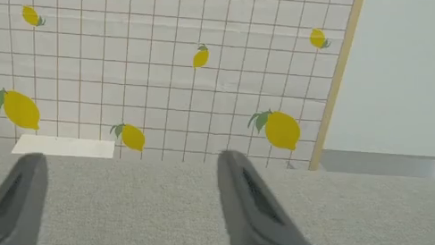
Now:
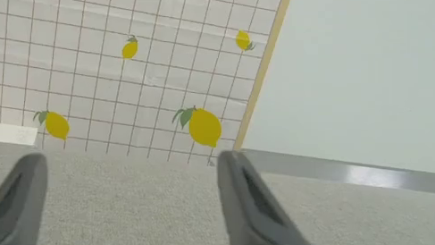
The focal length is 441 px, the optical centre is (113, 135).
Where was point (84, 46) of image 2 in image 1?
[155, 58]
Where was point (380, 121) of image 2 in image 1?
out of view
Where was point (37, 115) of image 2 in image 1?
[114, 129]
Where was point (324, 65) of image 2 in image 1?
[407, 56]
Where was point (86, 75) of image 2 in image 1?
[158, 86]
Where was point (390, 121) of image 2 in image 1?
out of view
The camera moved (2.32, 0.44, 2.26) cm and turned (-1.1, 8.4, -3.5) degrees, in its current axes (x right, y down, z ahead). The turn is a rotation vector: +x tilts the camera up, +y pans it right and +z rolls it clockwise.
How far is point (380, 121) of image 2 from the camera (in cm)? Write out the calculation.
Match in image 1: out of view, so can't triangulate
Estimated depth ≈ 124.9 cm
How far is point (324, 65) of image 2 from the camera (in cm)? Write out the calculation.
Match in image 1: (407, 56)
Lens distortion: too large to triangulate
Estimated depth ≈ 116.1 cm
